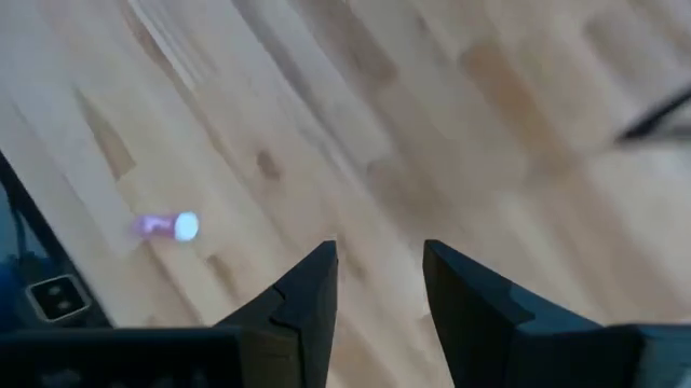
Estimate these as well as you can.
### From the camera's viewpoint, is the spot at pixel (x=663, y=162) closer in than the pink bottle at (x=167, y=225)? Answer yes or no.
yes

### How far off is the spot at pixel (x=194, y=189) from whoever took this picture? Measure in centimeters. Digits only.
35.7

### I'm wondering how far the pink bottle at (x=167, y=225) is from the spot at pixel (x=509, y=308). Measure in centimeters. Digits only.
36.8

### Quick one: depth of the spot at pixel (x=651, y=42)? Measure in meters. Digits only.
0.284

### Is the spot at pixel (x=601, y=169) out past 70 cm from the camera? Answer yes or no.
no

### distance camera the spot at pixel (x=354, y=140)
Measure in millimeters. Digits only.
328

